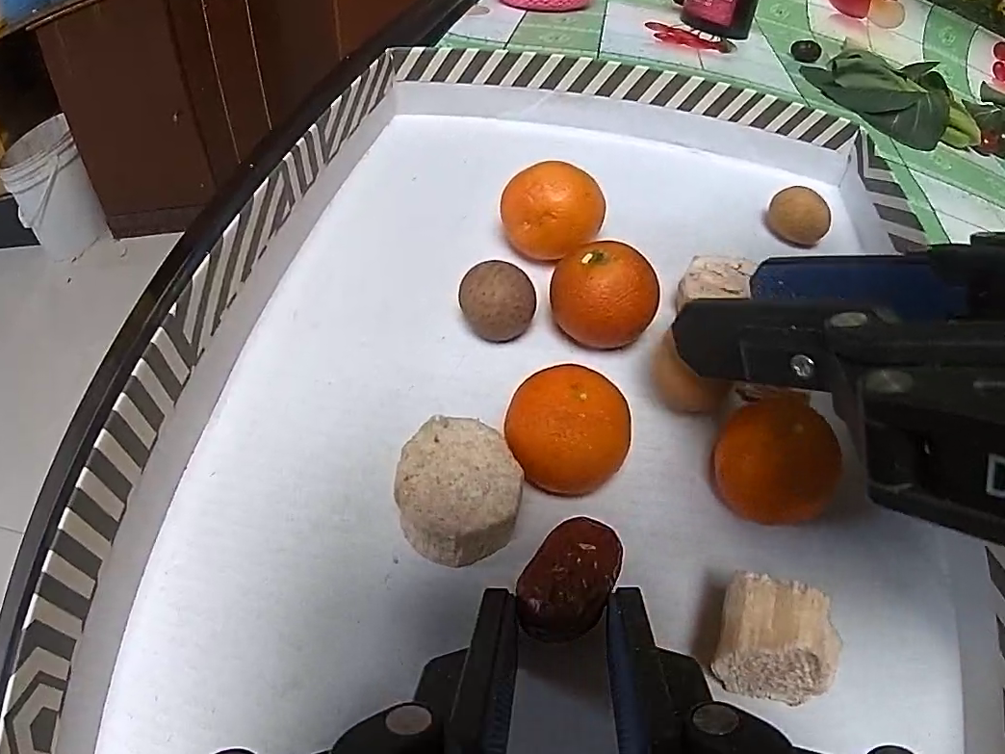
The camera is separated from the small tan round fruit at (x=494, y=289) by 15.9 centimetres.
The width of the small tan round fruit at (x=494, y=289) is 2.1 centimetres.
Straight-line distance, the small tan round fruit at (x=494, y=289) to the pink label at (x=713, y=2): 37.4 centimetres.
